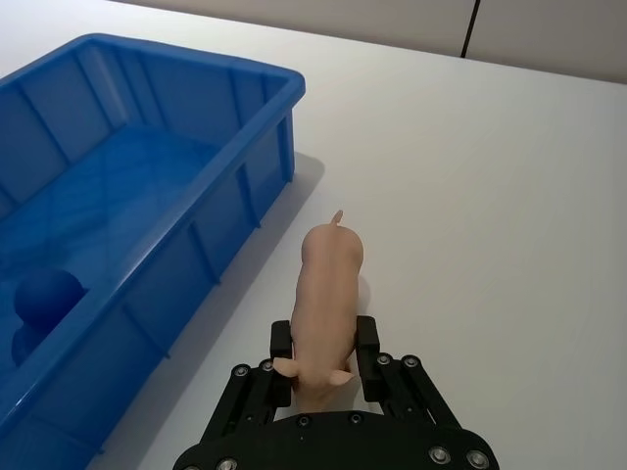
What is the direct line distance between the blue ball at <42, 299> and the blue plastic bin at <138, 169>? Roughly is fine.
14 centimeters.
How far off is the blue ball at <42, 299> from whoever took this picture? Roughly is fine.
17 centimeters.
